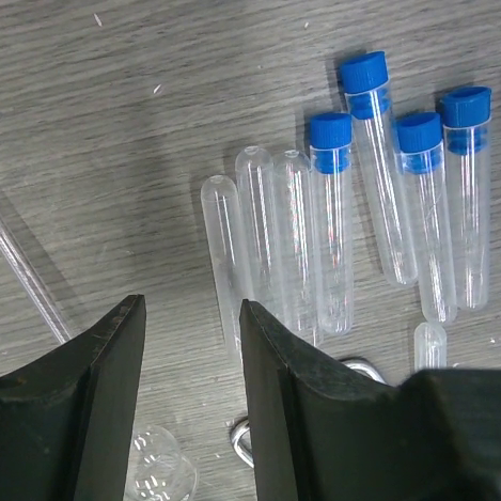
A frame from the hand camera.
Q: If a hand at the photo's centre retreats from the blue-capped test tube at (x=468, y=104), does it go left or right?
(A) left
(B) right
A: A
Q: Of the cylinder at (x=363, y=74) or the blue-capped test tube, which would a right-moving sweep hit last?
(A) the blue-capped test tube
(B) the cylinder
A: A
